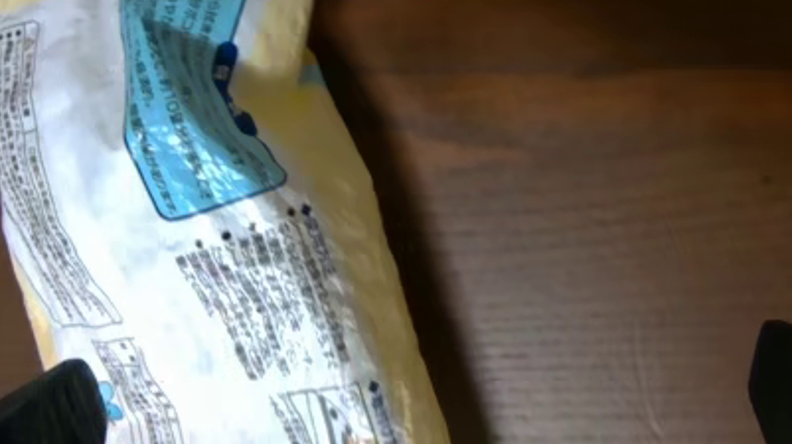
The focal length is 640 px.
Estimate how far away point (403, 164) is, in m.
0.187
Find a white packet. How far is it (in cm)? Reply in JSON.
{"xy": [206, 273], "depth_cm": 14.8}
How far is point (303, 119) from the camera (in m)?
0.166
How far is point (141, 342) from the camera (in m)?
0.167
